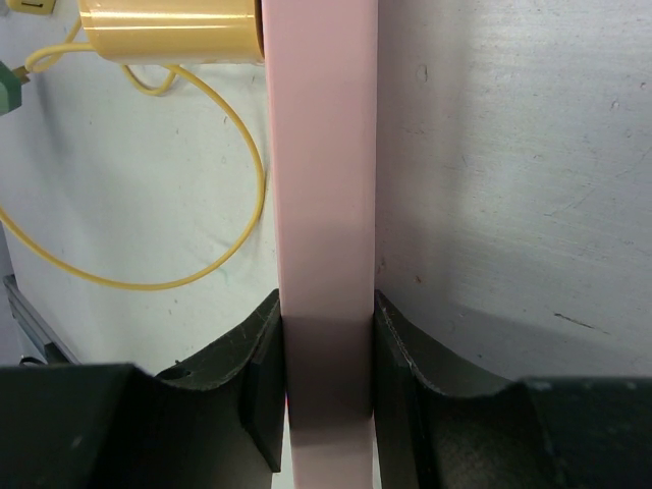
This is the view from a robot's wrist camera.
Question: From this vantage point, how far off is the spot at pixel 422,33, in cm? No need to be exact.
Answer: 11 centimeters

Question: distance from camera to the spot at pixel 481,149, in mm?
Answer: 109 millimeters

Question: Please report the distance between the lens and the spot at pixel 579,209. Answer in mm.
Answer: 98 millimeters

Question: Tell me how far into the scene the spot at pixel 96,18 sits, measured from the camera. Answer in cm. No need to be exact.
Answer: 10 centimeters

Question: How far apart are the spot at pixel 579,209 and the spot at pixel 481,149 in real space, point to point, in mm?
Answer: 29 millimeters

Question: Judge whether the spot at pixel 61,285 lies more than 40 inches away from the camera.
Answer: nope

